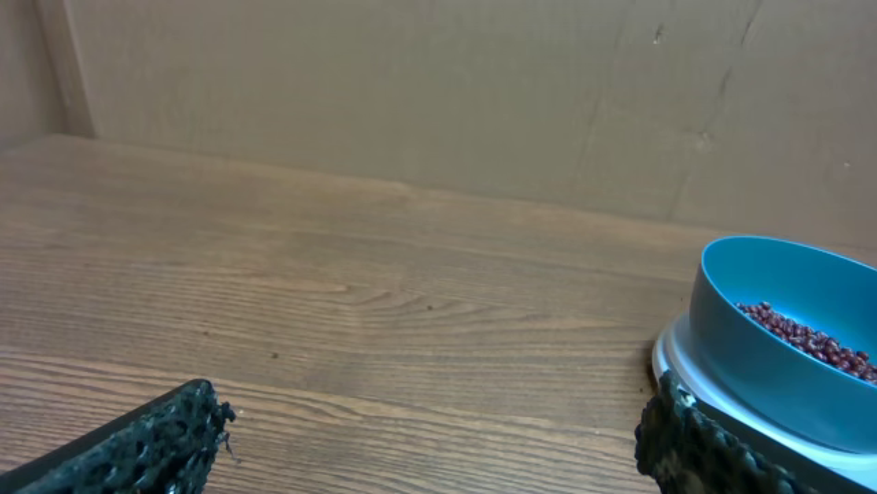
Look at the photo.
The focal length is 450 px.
Is the bowl @ (817, 287) right of the gripper or left of it?
=> The bowl @ (817, 287) lies to the gripper's right.
Check whether the scale @ (674, 356) sits less than 140 mm away from the jaw tips. Write 1 for yes and 0 for no.
=> 0
Would the gripper still be short of the bowl @ (817, 287) after advancing 100 mm in the direction it points? Write 1 for yes and 0 for no.
=> 1
